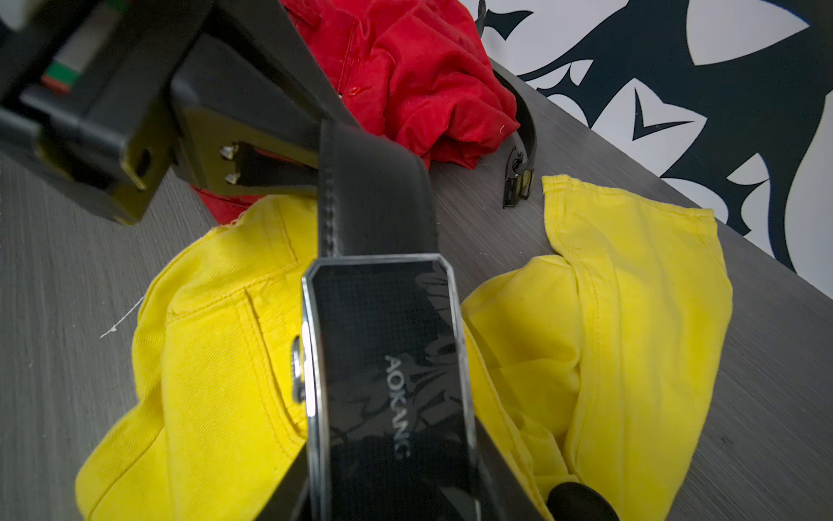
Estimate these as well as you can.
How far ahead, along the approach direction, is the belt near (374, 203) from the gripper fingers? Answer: 17 millimeters from the fingertips.
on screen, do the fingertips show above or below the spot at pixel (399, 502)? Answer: The fingertips appear above the spot at pixel (399, 502) in the shot.
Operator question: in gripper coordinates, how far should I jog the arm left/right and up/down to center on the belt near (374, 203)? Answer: The gripper should go 9 millimeters left and 65 millimeters up.
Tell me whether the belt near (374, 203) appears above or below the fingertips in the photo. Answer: The belt near (374, 203) appears above the fingertips in the photo.
